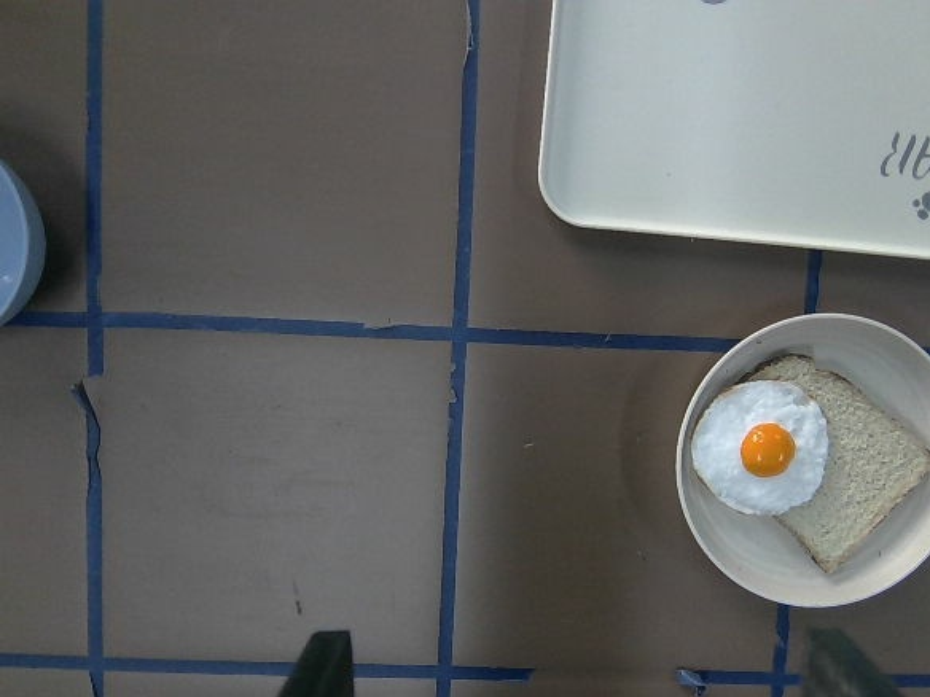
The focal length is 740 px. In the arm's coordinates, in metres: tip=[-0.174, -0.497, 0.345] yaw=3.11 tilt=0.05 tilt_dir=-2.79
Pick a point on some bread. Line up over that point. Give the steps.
Bread: pixel (879, 460)
Where the gripper would land: (510, 423)
Error right in the picture ~ 0.250 m
Error up in the picture ~ -0.026 m
Picture right, in the arm's axes = (cos(yaw), sin(yaw)) = (cos(3.11), sin(3.11)) = (-1.000, 0.032)
Picture up, in the arm's axes = (-sin(yaw), cos(yaw)) = (-0.032, -1.000)
Move = error right * picture right + error up * picture up = 0.250 * (-1.000, 0.032) + (-0.026) * (-0.032, -1.000) = (-0.249, 0.034) m
Target = tip + move = (-0.174, -0.497) + (-0.249, 0.034) = (-0.423, -0.463) m
Distance to move = sqrt((-0.249)**2 + 0.034**2) = 0.251 m
Already lined up (within 0.02 m)? 0.251 >= 0.02, so no
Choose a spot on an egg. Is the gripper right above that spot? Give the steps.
Egg: pixel (758, 446)
Where the gripper would land: (510, 423)
Error right in the picture ~ 0.161 m
Error up in the picture ~ -0.013 m
Picture right, in the arm's axes = (cos(yaw), sin(yaw)) = (cos(3.11), sin(3.11)) = (-1.000, 0.032)
Picture up, in the arm's axes = (-sin(yaw), cos(yaw)) = (-0.032, -1.000)
Move = error right * picture right + error up * picture up = 0.161 * (-1.000, 0.032) + (-0.013) * (-0.032, -1.000) = (-0.161, 0.018) m
Target = tip + move = (-0.174, -0.497) + (-0.161, 0.018) = (-0.335, -0.479) m
Distance to move = sqrt((-0.161)**2 + 0.018**2) = 0.162 m
Lined up (within 0.02 m)? 0.162 >= 0.02, so no
